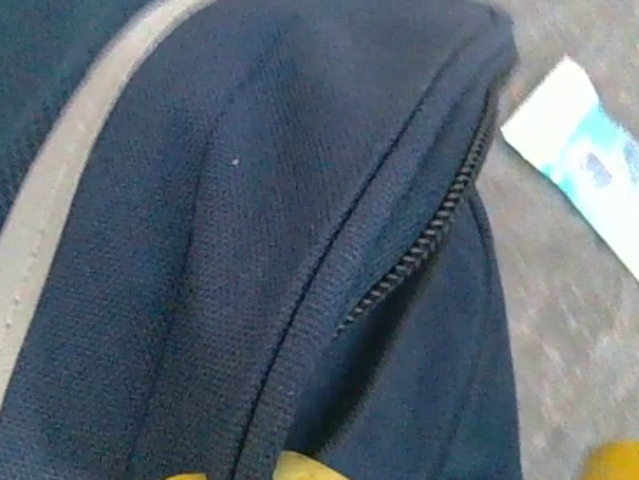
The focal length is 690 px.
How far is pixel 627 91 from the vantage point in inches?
19.60

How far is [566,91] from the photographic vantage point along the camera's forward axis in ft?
1.446

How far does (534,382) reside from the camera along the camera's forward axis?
356mm

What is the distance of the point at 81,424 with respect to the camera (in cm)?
9.8

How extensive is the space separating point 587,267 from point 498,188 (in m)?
0.068

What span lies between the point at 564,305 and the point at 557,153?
90 mm

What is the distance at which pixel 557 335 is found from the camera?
14.80 inches

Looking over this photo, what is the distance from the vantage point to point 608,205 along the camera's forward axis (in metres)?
0.421

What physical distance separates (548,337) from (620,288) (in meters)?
0.070

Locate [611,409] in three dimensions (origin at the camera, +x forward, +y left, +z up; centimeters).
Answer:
(37.3, -14.9, -8.7)

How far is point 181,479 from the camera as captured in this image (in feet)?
0.274

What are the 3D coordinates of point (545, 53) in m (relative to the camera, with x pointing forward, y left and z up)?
(0.472, -0.146, 0.122)

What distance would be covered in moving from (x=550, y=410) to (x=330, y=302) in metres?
0.303

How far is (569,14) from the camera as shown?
1.653 ft

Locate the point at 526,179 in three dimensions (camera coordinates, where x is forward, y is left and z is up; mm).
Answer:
(413, -117, 35)

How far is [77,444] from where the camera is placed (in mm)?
97
